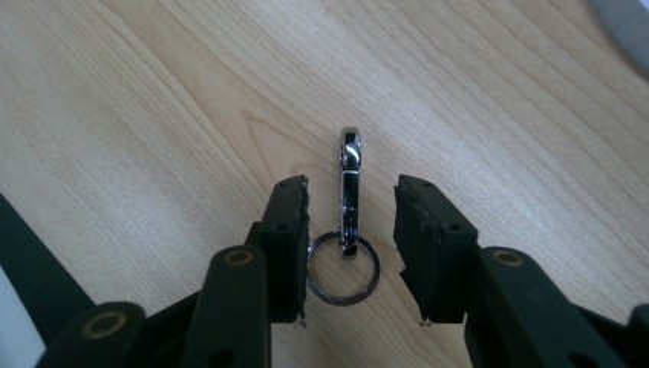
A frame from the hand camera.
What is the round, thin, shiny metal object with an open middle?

A key ring

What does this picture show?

Two black gripper fingers are open on either side of a shiny metal clip with a ring attached, lying on a light wood-grain surface.

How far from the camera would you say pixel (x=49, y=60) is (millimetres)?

About 145 mm

